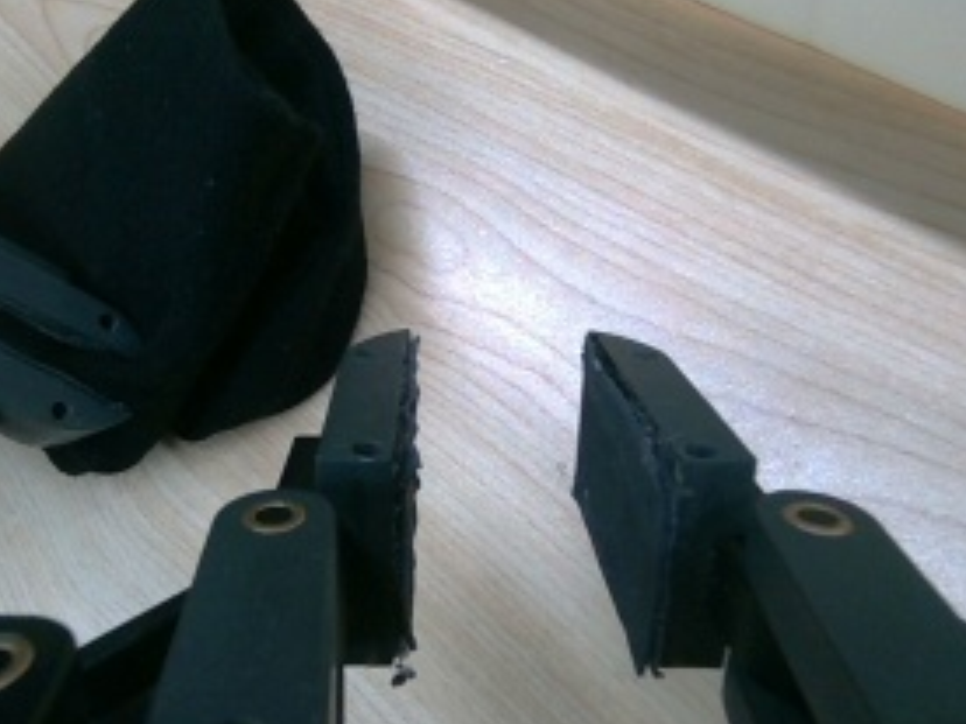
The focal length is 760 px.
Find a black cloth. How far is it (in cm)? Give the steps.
Location: (173, 180)
Edge pixels: (107, 35), (255, 417)
Apparent size = √((255 - 107)² + (417 - 35)²) = 410 px
True size ≈ 7.9 cm
Depth = focal length × true size / apparent size = 760 × 7.9 / 410 = 14.6 cm
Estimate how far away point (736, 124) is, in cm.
15.3
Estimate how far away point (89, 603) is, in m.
0.159
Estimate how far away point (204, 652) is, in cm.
5.1
